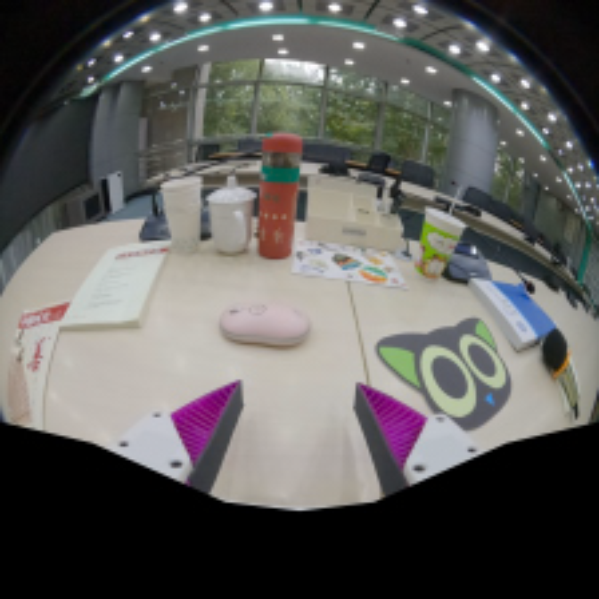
> Depth of the surface at (x=263, y=177) from the viewer? A rough figure will do.
34 centimetres
> For the surface at (x=135, y=185) and the surface at (x=127, y=306), which is farther from the camera?
The surface at (x=135, y=185)
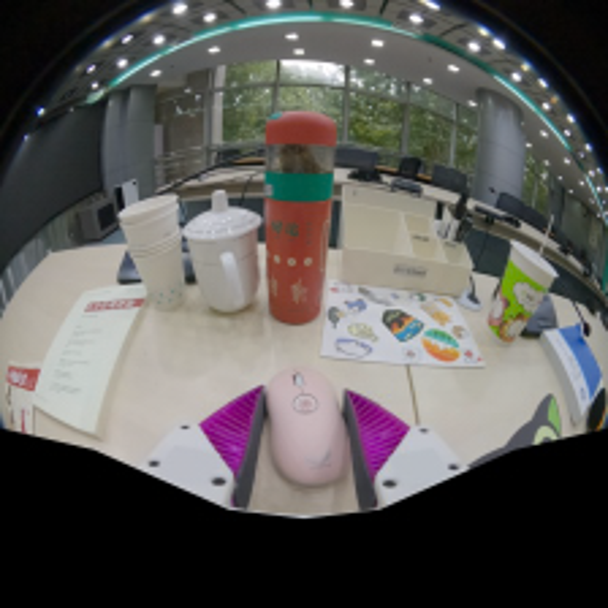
> Depth of the surface at (x=435, y=294) from the viewer? A rough figure will do.
34 centimetres
> For the surface at (x=430, y=291) and the surface at (x=327, y=408), which is farther from the camera?
The surface at (x=430, y=291)
